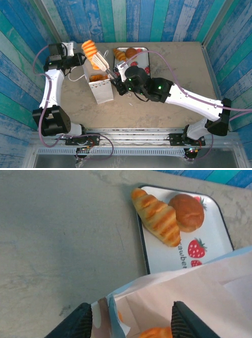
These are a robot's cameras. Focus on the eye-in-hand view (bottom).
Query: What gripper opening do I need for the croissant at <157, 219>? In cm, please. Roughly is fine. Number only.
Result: 7
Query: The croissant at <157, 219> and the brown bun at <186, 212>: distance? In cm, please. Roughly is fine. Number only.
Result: 9
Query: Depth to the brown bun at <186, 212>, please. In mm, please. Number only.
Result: 444
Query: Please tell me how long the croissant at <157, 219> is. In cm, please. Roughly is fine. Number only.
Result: 14
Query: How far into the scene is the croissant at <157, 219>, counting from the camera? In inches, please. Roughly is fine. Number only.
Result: 16
